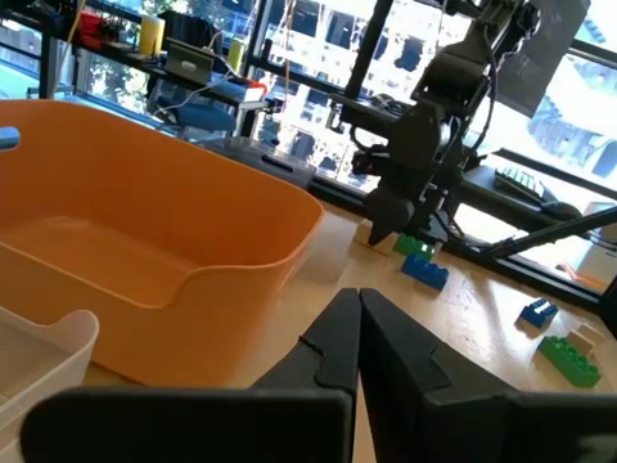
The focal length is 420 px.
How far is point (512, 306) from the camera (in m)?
0.631
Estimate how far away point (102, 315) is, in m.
0.251
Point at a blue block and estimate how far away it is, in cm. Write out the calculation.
Pixel: (417, 268)
Edge pixels: (405, 261), (445, 281)
Size in the image = √((445 - 405)² + (281 - 261)²) = 45 px
True size ≈ 6.3 cm
Distance = focal length · true size / size in the image = 420 · 6.3 / 45 = 58.8 cm
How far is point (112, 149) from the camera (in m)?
0.404
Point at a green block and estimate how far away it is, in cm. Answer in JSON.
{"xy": [568, 360], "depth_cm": 49.5}
